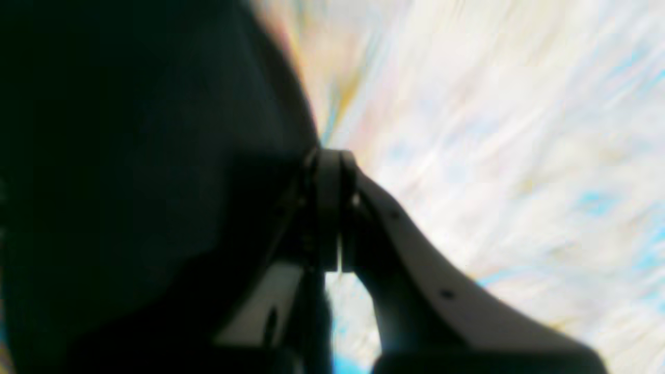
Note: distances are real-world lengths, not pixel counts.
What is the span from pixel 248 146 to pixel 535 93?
0.472ft

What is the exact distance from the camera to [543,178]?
5.76 inches

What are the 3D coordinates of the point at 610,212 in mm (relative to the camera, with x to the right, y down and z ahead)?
(149, 13, 150)

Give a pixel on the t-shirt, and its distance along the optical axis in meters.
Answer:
[130, 156], 0.124 meters

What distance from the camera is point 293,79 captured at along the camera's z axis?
129 millimetres

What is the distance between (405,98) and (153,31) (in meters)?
0.114

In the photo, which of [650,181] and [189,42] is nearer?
[189,42]

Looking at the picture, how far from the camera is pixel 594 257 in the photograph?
152 mm

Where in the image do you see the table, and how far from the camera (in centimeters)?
(493, 156), 14.4 centimeters

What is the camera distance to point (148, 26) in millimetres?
118

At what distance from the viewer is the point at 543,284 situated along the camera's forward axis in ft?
0.498

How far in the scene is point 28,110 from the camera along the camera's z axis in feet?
0.386

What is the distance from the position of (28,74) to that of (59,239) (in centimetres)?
7.1

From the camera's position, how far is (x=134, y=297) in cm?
13.1

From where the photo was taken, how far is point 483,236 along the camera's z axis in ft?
0.481

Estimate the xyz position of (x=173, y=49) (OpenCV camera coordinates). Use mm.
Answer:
(-67, -58, 120)

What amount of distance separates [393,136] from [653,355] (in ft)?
0.660
